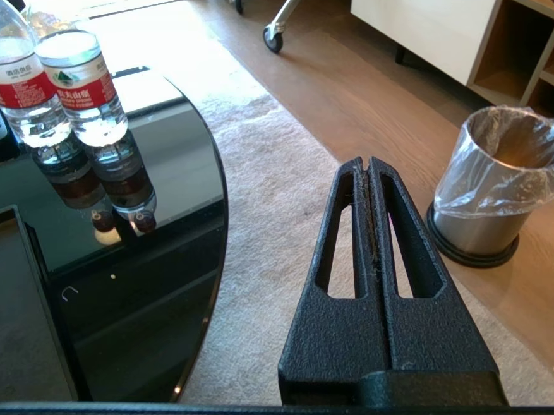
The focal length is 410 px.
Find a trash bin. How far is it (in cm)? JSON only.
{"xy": [477, 189], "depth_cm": 77.5}
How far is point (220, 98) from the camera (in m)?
1.353
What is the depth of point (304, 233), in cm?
100.0
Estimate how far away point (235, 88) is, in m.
1.398
